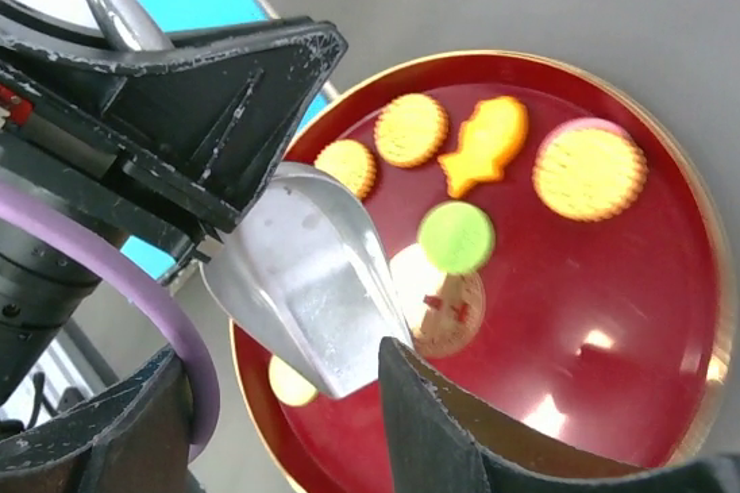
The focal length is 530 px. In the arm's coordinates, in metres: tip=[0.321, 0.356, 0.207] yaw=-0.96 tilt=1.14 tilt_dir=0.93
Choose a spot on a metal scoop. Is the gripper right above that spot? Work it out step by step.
Metal scoop: pixel (300, 276)
Going straight down, the gripper lands at: (485, 358)
Error right in the image ≈ -0.052 m
Error up in the image ≈ 0.038 m
Image right, in the arm's axes = (cos(yaw), sin(yaw)) = (cos(-0.96), sin(-0.96)) = (0.574, -0.819)
Image up, in the arm's axes = (-sin(yaw), cos(yaw)) = (0.819, 0.574)
Move = error right × image right + error up × image up = -0.052 × (0.574, -0.819) + 0.038 × (0.819, 0.574) = (0.001, 0.064) m
Target = tip + move = (0.321, 0.356) + (0.001, 0.064) = (0.322, 0.420) m
Length of the move = √(0.001² + 0.064²) = 0.064 m
Lined up (within 0.02 m)? 0.064 ≥ 0.02, so no
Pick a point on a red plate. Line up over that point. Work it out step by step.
Red plate: pixel (600, 346)
Going straight down, the gripper lands at: (485, 358)
Error right in the image ≈ 0.059 m
Error up in the image ≈ 0.006 m
Image right, in the arm's axes = (cos(yaw), sin(yaw)) = (cos(-0.96), sin(-0.96)) = (0.574, -0.819)
Image up, in the arm's axes = (-sin(yaw), cos(yaw)) = (0.819, 0.574)
Move = error right × image right + error up × image up = 0.059 × (0.574, -0.819) + 0.006 × (0.819, 0.574) = (0.039, -0.045) m
Target = tip + move = (0.321, 0.356) + (0.039, -0.045) = (0.360, 0.311) m
Length of the move = √(0.039² + (-0.045)²) = 0.060 m
Lined up before moving (within 0.02 m)? 0.060 ≥ 0.02, so no
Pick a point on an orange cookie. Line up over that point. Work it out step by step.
Orange cookie: pixel (411, 130)
Going straight down, the gripper lands at: (485, 358)
Error right in the image ≈ -0.034 m
Error up in the image ≈ 0.143 m
Image right, in the arm's axes = (cos(yaw), sin(yaw)) = (cos(-0.96), sin(-0.96)) = (0.574, -0.819)
Image up, in the arm's axes = (-sin(yaw), cos(yaw)) = (0.819, 0.574)
Move = error right × image right + error up × image up = -0.034 × (0.574, -0.819) + 0.143 × (0.819, 0.574) = (0.098, 0.110) m
Target = tip + move = (0.321, 0.356) + (0.098, 0.110) = (0.419, 0.466) m
Length of the move = √(0.098² + 0.110²) = 0.147 m
Lined up before moving (within 0.02 m)? 0.147 ≥ 0.02, so no
